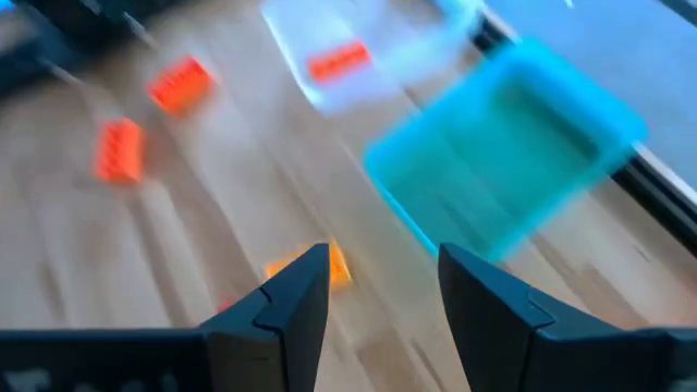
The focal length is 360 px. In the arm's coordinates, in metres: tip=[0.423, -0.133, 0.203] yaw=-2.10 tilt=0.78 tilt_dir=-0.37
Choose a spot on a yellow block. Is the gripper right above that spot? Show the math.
Yellow block: pixel (340, 276)
Going straight down, the gripper lands at: (406, 316)
Gap right in the image ≈ -0.053 m
Gap up in the image ≈ 0.031 m
Image right, in the arm's axes = (cos(yaw), sin(yaw)) = (cos(-2.10), sin(-2.10)) = (-0.505, -0.863)
Image up, in the arm's axes = (-sin(yaw), cos(yaw)) = (0.863, -0.505)
Move = gap right · image right + gap up · image up = -0.053 · (-0.505, -0.863) + 0.031 · (0.863, -0.505) = (0.054, 0.030) m
Target = tip + move = (0.423, -0.133) + (0.054, 0.030) = (0.477, -0.103) m
Length of the move = √(0.054² + 0.030²) = 0.062 m
Lined up (within 0.02 m)? 0.062 ≥ 0.02, so no
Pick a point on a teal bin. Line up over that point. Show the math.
Teal bin: pixel (528, 134)
Going straight down, the gripper lands at: (406, 316)
Gap right in the image ≈ 0.126 m
Gap up in the image ≈ 0.166 m
Image right, in the arm's axes = (cos(yaw), sin(yaw)) = (cos(-2.10), sin(-2.10)) = (-0.505, -0.863)
Image up, in the arm's axes = (-sin(yaw), cos(yaw)) = (0.863, -0.505)
Move = gap right · image right + gap up · image up = 0.126 · (-0.505, -0.863) + 0.166 · (0.863, -0.505) = (0.080, -0.193) m
Target = tip + move = (0.423, -0.133) + (0.080, -0.193) = (0.503, -0.326) m
Length of the move = √(0.080² + (-0.193)²) = 0.209 m
Lined up already (within 0.02 m)? 0.209 ≥ 0.02, so no
